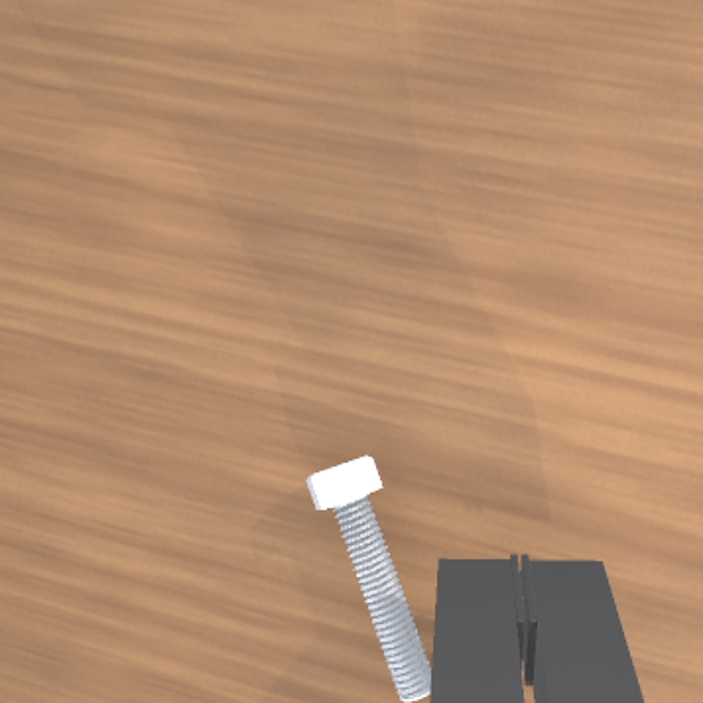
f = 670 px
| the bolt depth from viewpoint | 12.8 cm |
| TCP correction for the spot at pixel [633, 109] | 2.0 cm to the right and 7.6 cm up |
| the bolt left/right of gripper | left |
